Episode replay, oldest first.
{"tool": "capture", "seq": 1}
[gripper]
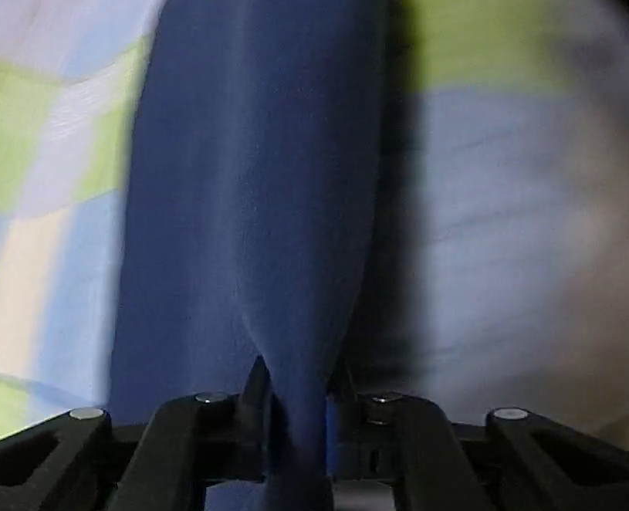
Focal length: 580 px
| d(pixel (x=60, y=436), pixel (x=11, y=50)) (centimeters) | 63.6 |
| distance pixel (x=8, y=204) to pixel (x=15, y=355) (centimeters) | 17.9 |
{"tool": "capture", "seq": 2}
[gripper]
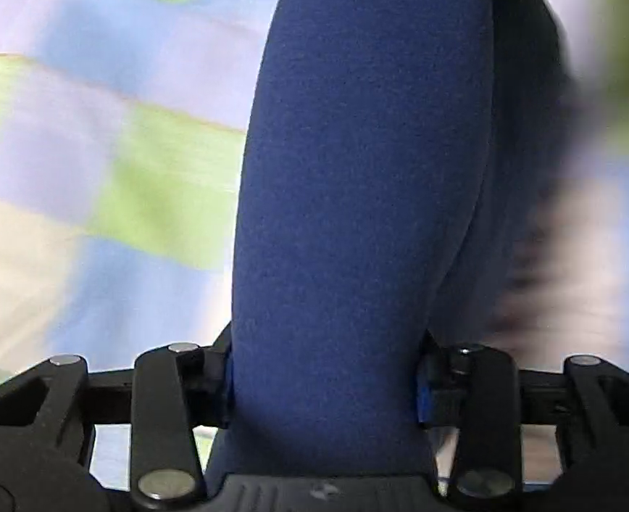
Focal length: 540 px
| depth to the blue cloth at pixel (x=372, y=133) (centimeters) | 10.8 |
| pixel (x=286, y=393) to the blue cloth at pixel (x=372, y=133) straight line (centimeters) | 5.8 |
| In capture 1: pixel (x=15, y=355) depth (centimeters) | 46.7 |
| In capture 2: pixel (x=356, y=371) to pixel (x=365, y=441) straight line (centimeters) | 1.6 |
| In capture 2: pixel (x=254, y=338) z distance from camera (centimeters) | 11.7 |
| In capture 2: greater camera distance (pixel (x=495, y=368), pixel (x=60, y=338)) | pixel (x=60, y=338) |
